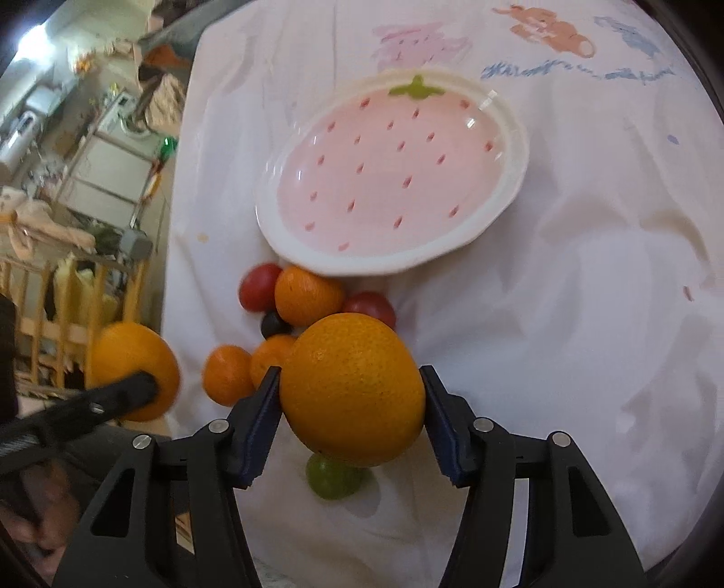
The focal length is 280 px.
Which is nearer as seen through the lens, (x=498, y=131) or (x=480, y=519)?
(x=480, y=519)

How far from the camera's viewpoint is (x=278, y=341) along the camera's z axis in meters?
0.17

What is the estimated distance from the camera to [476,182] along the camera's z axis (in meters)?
0.15

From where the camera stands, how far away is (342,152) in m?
0.21

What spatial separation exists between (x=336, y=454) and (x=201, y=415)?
16.6 cm

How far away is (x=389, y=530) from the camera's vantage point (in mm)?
114

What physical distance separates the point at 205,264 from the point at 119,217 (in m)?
2.39

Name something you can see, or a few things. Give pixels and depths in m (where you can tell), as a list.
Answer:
- cloth [565, 316]: 0.109 m
- plate [506, 199]: 0.120 m
- wooden railing [40, 317]

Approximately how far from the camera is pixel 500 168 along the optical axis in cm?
13.4

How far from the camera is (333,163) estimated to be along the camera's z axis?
216 millimetres

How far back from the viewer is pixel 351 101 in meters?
0.21

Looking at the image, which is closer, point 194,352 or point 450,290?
point 450,290

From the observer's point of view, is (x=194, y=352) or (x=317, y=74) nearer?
(x=194, y=352)

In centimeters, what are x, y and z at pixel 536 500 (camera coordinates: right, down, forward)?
(5.3, 5.7, 5.0)

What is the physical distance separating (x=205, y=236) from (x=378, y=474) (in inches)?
9.30

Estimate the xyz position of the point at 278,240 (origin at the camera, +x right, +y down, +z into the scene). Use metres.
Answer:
(-0.048, -0.040, 0.178)

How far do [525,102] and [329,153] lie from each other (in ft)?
0.57

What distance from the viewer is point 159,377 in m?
0.12
